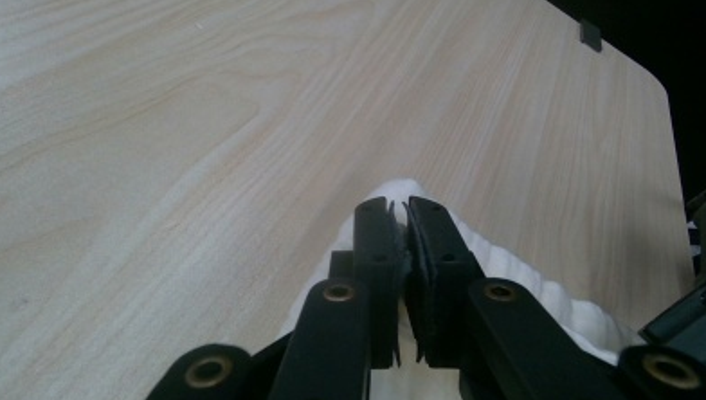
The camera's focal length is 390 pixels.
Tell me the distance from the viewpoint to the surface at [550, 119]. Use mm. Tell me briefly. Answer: About 243 millimetres.
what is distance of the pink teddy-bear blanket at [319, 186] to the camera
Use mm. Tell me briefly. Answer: I don't see a pink teddy-bear blanket.
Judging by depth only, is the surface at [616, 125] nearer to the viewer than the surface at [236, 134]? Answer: No
